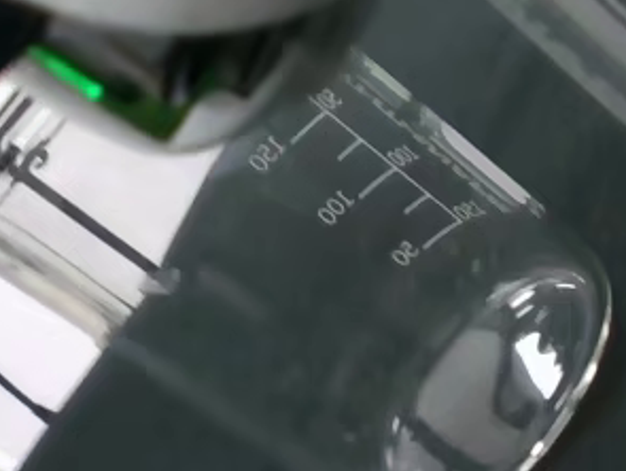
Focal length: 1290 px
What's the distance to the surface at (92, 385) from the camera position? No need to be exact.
492mm
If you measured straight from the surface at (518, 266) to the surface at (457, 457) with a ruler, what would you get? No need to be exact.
34mm
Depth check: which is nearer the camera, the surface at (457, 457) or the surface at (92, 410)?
the surface at (457, 457)
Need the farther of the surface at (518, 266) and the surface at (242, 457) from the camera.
the surface at (242, 457)
